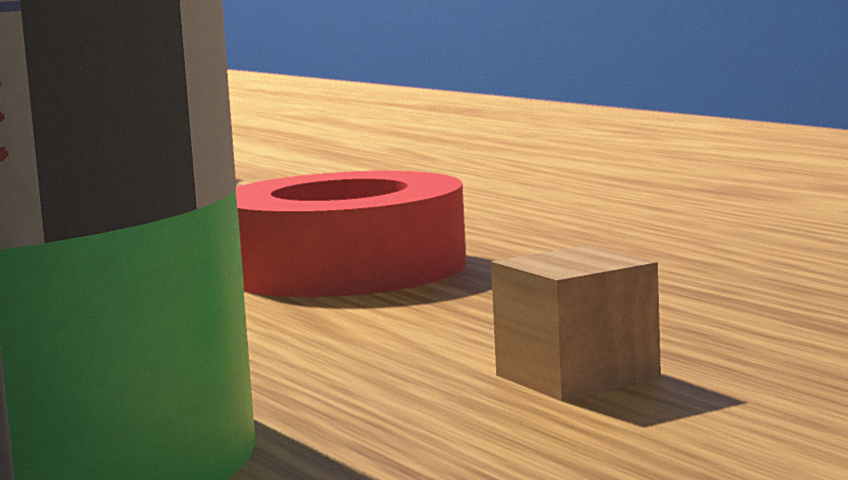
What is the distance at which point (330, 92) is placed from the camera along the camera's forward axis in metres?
0.820

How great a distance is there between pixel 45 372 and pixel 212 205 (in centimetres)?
3.6

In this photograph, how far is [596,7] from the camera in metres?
2.922

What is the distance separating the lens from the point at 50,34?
0.646ft

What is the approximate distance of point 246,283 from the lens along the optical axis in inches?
13.89

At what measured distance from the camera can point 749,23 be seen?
291.6 centimetres

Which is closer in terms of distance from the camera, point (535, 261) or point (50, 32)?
point (50, 32)

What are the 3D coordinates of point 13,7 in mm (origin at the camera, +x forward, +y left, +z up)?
(194, 50, 28)

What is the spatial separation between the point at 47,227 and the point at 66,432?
2.7cm

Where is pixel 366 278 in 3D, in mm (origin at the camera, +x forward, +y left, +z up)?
(344, 12, -8)

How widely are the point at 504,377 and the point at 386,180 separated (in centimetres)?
11.6

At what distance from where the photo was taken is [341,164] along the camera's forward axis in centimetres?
55.0

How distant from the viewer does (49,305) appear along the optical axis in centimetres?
20.1

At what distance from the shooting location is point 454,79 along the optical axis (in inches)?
116.48

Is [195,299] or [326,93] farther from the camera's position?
[326,93]

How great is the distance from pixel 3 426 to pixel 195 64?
0.231 ft

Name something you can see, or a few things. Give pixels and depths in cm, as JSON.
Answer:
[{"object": "block", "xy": [576, 321], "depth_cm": 25.7}]

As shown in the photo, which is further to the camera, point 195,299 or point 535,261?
point 535,261
